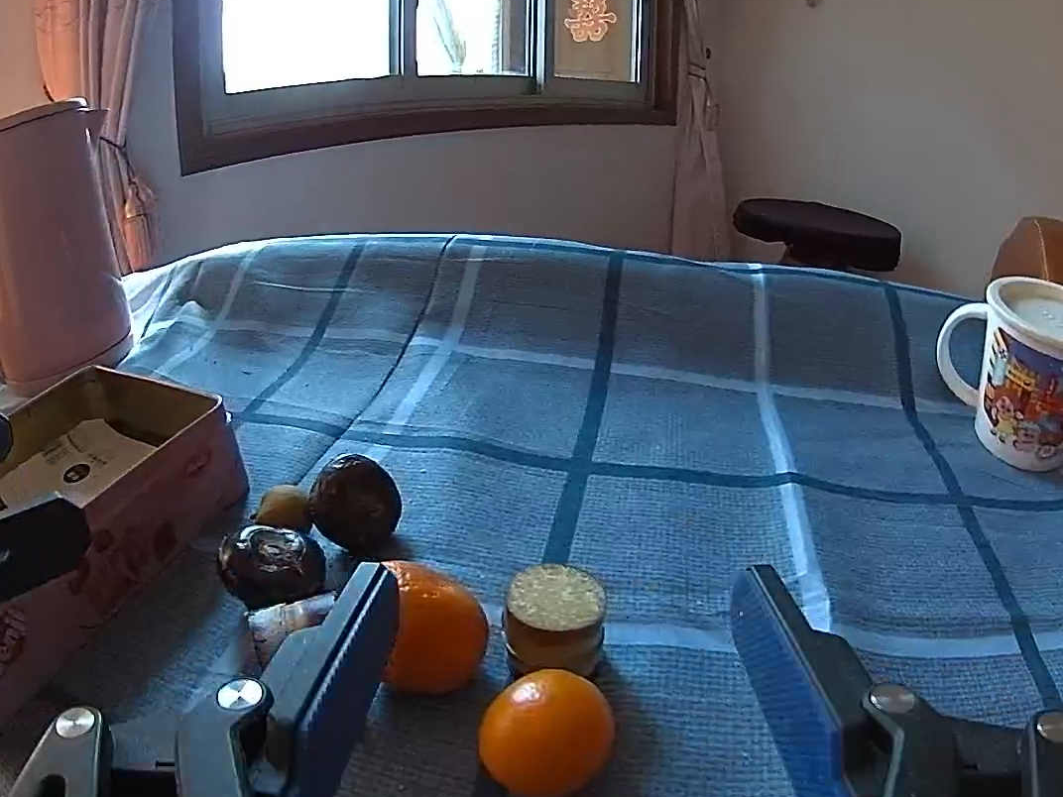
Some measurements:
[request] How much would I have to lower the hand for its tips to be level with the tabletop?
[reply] 7.7 cm
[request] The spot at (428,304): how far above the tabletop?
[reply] 2.6 cm
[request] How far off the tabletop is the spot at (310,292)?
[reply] 3.2 cm
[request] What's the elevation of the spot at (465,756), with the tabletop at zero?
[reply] 0.0 cm
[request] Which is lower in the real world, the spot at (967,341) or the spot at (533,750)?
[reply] The spot at (533,750)
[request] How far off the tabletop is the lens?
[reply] 17.3 cm
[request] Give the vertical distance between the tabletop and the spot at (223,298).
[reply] 2.9 cm
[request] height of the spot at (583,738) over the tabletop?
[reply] 2.4 cm
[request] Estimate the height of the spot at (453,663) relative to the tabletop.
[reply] 2.2 cm
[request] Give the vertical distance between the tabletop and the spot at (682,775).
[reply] 0.0 cm
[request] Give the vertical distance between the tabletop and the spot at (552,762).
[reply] 2.1 cm
